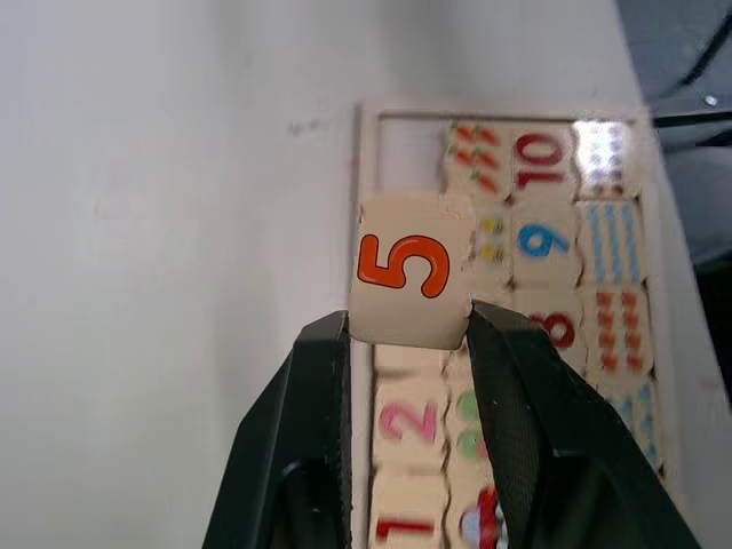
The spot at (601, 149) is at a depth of 193 mm.
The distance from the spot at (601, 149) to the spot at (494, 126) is 47 mm.
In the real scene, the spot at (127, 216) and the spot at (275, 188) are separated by 64 mm, point to point.
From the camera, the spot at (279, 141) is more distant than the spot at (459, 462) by 28 mm.
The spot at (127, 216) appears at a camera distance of 190 mm.
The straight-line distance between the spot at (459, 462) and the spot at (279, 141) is 151 mm.
